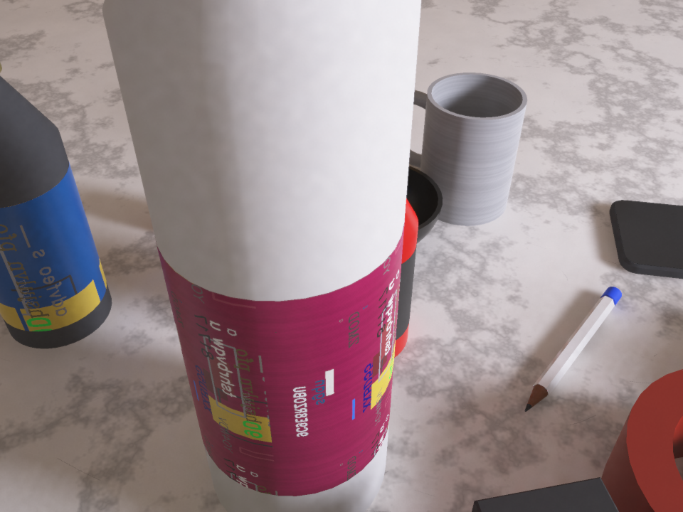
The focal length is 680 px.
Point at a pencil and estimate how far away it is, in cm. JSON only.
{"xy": [573, 346], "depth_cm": 38.7}
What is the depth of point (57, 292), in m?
0.375
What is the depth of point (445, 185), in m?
0.469
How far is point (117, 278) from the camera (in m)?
0.444
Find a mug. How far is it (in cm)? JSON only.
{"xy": [471, 144], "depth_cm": 44.1}
